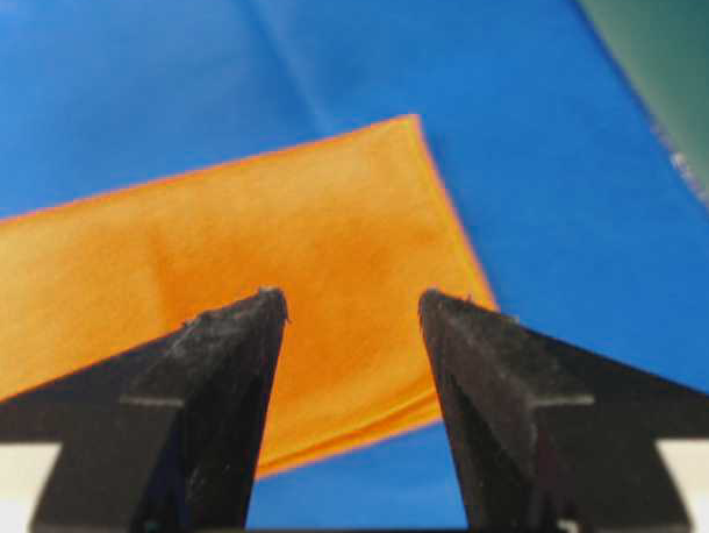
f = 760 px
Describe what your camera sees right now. An orange cloth lies on a blue surface, running off the left side of the view. My two dark gripper fingers reach in from the bottom corners, above the cloth. A green area fills the top right corner.
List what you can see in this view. I can see an orange cloth, a blue surface, a green area in the corner and my two dark gripper fingers.
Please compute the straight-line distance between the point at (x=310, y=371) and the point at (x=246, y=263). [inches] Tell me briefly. Around 2.3 inches.
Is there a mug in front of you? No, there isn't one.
